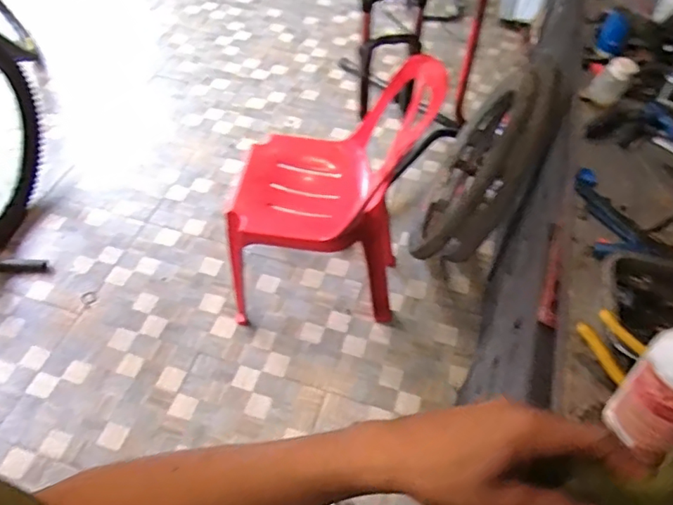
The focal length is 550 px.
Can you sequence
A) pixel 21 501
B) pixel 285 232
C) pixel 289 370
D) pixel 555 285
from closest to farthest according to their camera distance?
pixel 21 501 < pixel 555 285 < pixel 285 232 < pixel 289 370

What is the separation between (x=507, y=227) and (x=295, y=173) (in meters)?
0.65

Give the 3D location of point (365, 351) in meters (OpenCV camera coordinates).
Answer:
(0.089, 0.303, 1.674)

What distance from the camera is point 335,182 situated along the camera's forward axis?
154.1 cm

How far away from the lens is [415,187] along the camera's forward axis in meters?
2.12

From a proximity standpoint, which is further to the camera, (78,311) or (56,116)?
(56,116)

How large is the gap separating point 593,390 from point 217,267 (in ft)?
4.55

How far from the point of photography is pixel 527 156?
1496mm

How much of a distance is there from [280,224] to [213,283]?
1.452 ft

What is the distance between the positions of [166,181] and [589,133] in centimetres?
161.5

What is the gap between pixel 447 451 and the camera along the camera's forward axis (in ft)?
1.03

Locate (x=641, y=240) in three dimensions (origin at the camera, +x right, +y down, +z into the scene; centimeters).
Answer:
(46.4, -1.9, 82.7)

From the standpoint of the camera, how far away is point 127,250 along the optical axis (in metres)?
1.89

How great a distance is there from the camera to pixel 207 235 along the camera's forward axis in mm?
1949

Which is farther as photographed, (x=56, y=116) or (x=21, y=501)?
(x=56, y=116)

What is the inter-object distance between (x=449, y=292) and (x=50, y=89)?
6.178 ft

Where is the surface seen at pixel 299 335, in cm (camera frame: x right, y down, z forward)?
(-11.5, 25.6, 169.5)

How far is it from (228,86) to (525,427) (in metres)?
2.44

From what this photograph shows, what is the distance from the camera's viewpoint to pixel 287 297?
1.78m

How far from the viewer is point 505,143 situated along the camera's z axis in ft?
4.87

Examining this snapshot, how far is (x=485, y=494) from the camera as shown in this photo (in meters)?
0.31

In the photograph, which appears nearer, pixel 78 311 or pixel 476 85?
pixel 78 311

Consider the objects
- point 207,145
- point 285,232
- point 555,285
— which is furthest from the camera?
point 207,145
